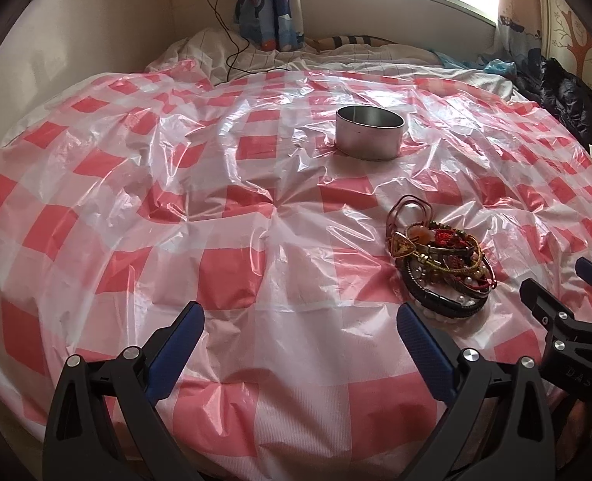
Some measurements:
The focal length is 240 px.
Which of point <386, 258> and point <255, 153> is at the front, depth-wise? Point <386, 258>.
How far is point <255, 153> located from point <144, 118>? 18.9 centimetres.
What's the distance to point <96, 217> from the camera position? 17.6 centimetres.
How far away does point <434, 193> sit from the point where this was shot? 22.7 centimetres.
What's the distance to point <231, 51> from the camera position? 63.3 centimetres.
From point <434, 193>, how far is point <96, 217>? 35.8 centimetres.
how far away is point <454, 113> from the camera in this shot 39.4 centimetres.
